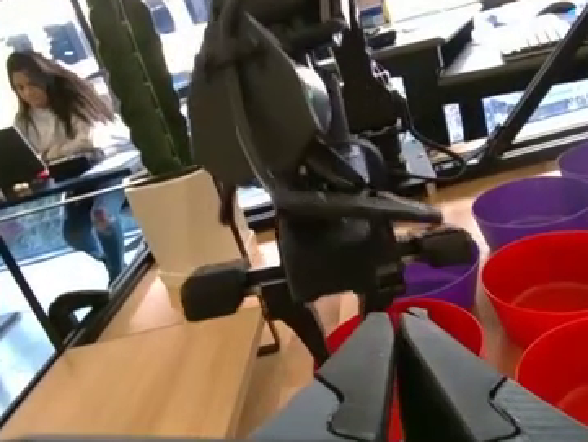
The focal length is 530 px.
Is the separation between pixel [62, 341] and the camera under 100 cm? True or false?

true

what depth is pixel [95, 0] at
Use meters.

0.557 m

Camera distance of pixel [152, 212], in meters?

0.622 m

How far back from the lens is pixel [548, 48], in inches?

39.1 in

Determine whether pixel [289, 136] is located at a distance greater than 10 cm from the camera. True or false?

true

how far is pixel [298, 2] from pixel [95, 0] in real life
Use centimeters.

32.5 cm

